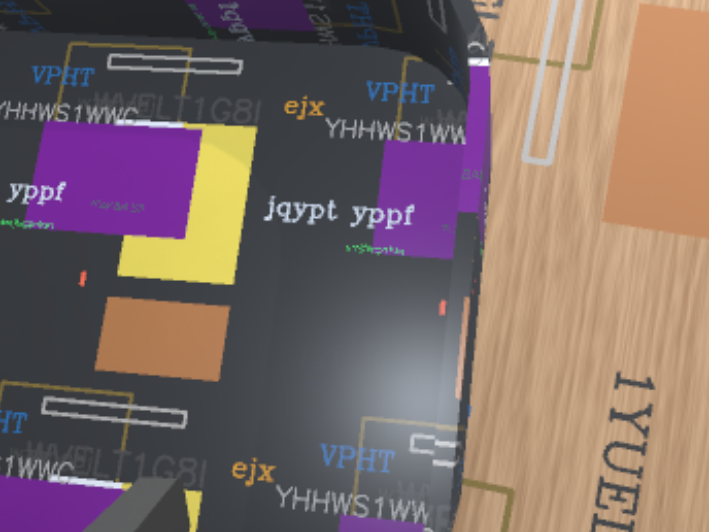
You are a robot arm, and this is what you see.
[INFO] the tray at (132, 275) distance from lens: 22.1 cm
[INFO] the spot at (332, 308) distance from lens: 20.1 cm
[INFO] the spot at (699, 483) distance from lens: 16.1 cm
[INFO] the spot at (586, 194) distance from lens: 19.4 cm
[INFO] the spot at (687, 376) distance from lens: 17.0 cm
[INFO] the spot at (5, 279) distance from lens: 23.1 cm
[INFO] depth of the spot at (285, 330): 20.2 cm
